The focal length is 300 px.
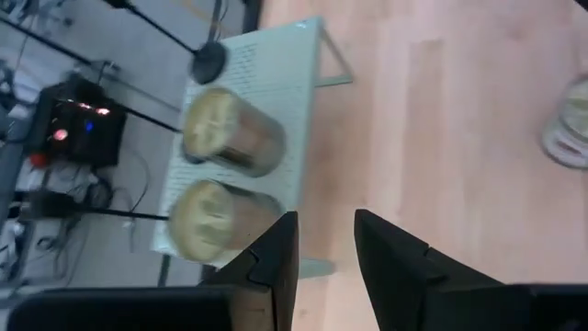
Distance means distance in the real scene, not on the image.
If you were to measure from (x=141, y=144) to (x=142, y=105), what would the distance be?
0.326 m

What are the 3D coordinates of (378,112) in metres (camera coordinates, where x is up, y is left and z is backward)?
(0.083, -0.123, -0.444)

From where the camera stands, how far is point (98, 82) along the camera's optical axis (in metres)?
2.434

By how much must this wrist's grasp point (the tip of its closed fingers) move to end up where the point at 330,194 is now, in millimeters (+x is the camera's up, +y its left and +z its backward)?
(-20, -41, -339)

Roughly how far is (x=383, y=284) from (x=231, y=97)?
0.238 meters

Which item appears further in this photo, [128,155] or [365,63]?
[128,155]

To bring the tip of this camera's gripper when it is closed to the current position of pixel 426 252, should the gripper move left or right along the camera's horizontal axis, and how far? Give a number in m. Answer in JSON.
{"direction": "right", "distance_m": 0.021}

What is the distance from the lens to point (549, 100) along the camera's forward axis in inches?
13.66

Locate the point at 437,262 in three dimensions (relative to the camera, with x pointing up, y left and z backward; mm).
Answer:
(-21, -32, -66)

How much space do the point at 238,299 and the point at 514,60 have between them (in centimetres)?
46.8

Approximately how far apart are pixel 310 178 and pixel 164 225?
222 mm

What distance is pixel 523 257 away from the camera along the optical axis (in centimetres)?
32.4

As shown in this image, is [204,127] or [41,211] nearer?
[204,127]

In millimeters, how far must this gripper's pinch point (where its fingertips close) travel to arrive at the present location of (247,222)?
163

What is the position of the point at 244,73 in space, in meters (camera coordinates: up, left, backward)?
(0.128, 0.070, -0.401)

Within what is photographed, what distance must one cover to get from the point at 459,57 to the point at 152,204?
1.953 meters

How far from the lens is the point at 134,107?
228.1 centimetres

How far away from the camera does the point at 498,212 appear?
1.128 feet

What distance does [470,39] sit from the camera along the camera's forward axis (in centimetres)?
40.7

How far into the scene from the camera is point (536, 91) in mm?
356

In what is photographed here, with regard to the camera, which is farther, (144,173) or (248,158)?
(144,173)

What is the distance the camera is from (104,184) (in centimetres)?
222.1

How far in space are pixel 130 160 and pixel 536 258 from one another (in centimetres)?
235.1

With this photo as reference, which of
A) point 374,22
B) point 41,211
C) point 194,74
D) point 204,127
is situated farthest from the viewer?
point 41,211

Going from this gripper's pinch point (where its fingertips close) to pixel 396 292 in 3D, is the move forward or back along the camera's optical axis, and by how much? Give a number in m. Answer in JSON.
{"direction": "back", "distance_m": 0.038}

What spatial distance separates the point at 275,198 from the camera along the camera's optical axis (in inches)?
13.06

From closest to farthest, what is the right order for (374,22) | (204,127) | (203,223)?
1. (203,223)
2. (204,127)
3. (374,22)
